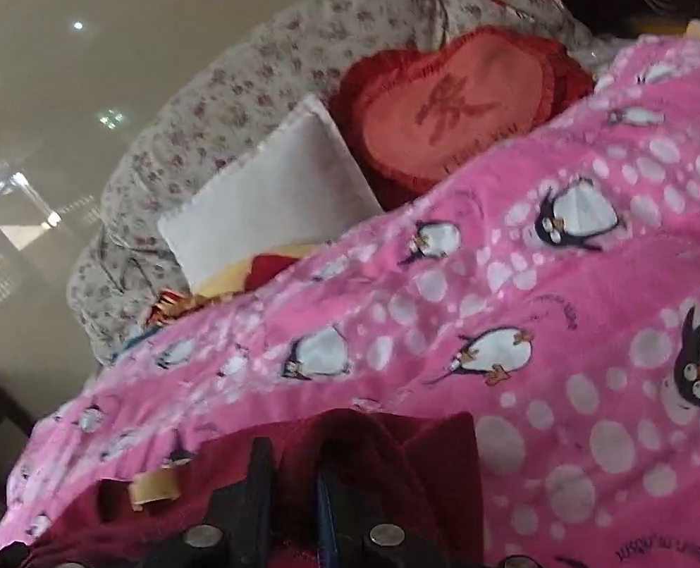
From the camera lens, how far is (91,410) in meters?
0.394

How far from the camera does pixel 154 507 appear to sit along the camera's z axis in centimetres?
21.7

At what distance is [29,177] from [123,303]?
0.675 metres

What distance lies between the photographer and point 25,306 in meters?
1.285

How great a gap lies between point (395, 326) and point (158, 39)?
1150 mm

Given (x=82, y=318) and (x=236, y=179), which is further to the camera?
(x=82, y=318)

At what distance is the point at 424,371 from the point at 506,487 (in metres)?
0.083

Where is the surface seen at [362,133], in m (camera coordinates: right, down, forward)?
(0.028, -0.267, 0.742)

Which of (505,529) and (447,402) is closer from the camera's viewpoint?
(505,529)

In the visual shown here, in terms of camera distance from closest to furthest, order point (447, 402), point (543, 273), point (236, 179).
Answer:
point (447, 402), point (543, 273), point (236, 179)

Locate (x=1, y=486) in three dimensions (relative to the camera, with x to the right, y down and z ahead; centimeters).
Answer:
(-196.1, 111.0, 167.3)

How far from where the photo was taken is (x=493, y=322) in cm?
21.3

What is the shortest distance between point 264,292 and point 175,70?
2.945 feet

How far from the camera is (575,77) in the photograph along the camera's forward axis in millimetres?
555

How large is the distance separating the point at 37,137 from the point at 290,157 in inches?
37.34

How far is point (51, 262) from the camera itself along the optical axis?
4.013 feet

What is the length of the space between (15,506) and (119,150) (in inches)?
41.07

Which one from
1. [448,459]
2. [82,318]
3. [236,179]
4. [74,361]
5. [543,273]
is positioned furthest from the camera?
[74,361]

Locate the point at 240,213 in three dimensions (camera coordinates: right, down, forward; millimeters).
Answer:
(-187, -125, 738)

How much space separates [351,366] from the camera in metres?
0.249

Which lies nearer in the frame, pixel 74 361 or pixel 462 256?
pixel 462 256

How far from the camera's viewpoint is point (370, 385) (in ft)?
0.750

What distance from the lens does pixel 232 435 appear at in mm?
219
